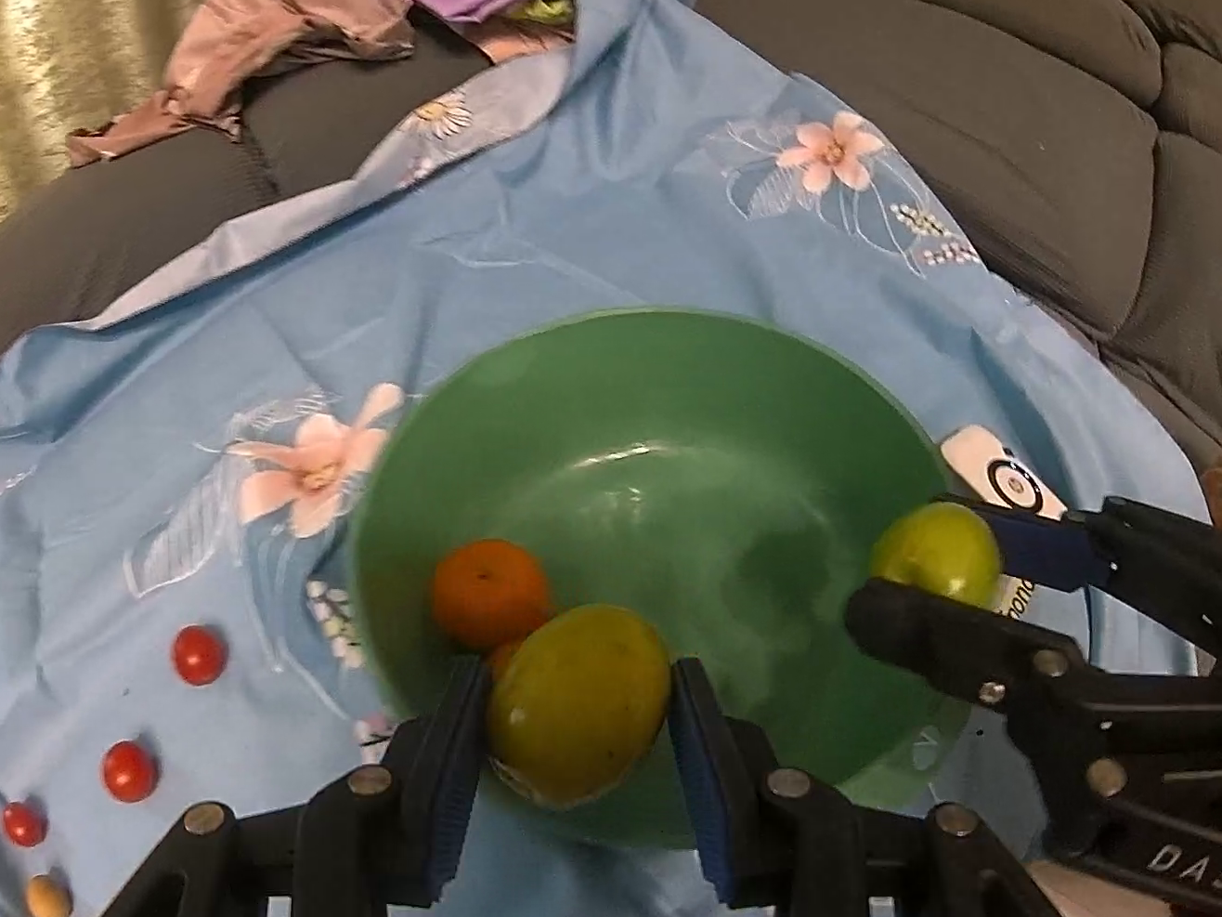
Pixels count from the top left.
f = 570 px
- Suppose the picture is rotated 270 degrees counterclockwise. Is the red tomato at column 201, row 654 then in the bottom or top half?
= top
- If a depth image from this camera shows near things brighter, would the red tomato at column 201, row 654 appear brighter than the yellow-green fruit at column 577, row 709?
= no
- Looking through the camera, which side of the red tomato at column 201, row 654 does the yellow-green fruit at column 577, row 709 not sit on, left or right?
= left
